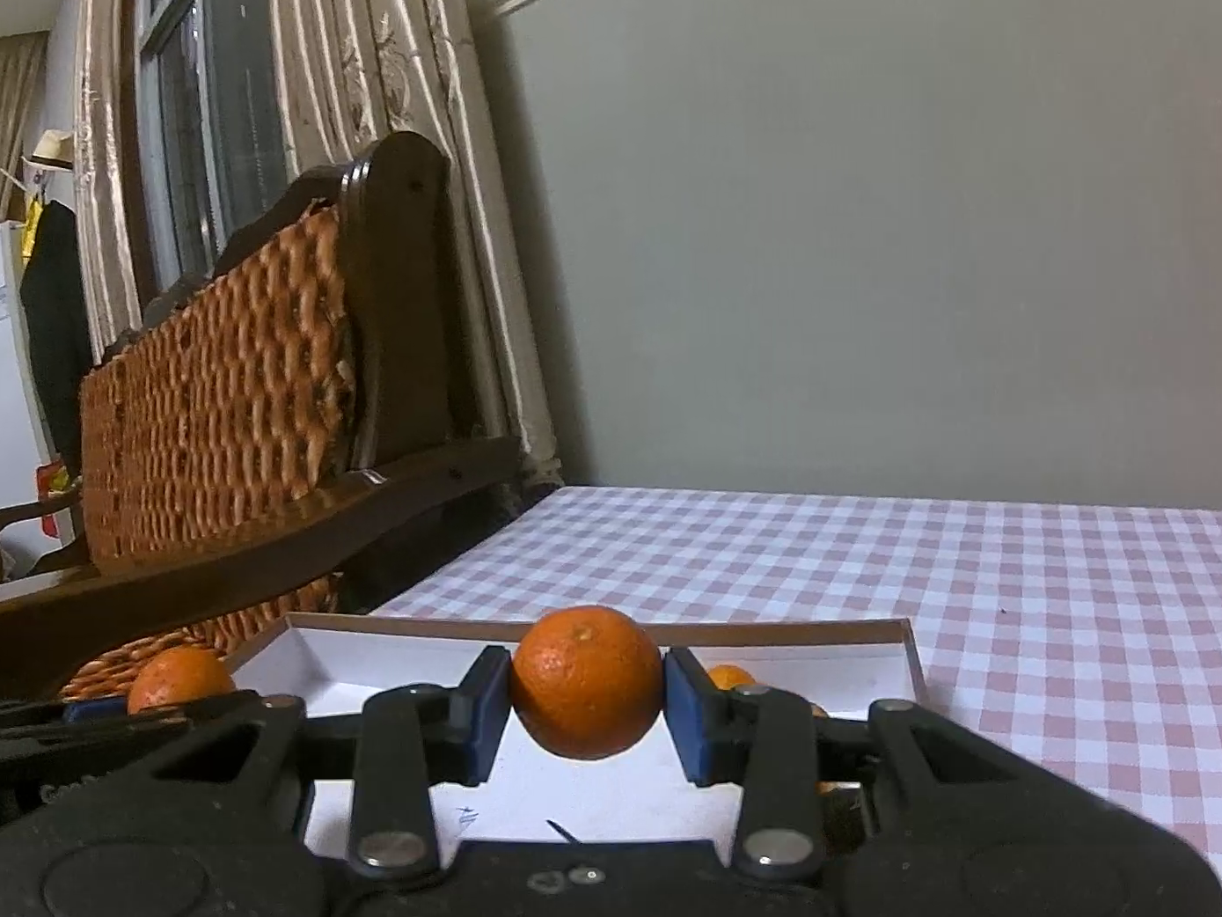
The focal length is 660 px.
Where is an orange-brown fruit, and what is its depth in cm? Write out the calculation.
Pixel: (586, 672)
Edges: (587, 606), (587, 759)
Span in pixels = 759 - 606 = 153 px
True span ≈ 3.3 cm
Depth = focal length · true span / span in pixels = 660 · 3.3 / 153 = 14.2 cm
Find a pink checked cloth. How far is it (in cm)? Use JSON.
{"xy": [1133, 649], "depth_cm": 23.3}
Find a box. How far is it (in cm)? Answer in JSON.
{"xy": [332, 661], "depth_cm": 34.9}
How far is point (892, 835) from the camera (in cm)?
5.5
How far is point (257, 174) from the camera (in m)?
1.11
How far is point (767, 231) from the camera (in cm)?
50.5
